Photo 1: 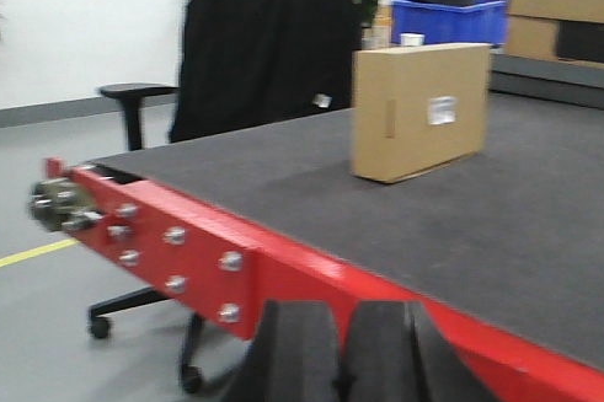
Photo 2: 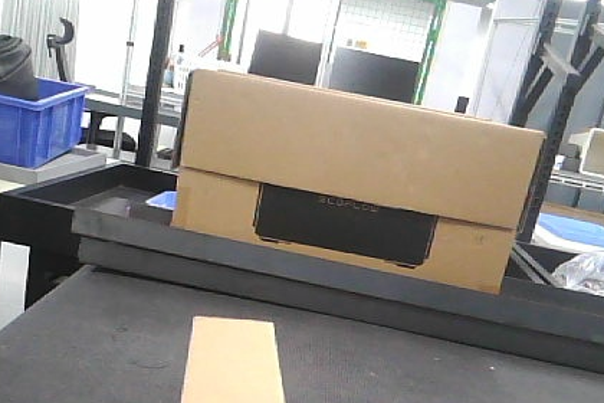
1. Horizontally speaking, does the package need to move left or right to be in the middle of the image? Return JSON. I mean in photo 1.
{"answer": "left"}
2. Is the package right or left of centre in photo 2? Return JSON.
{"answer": "right"}
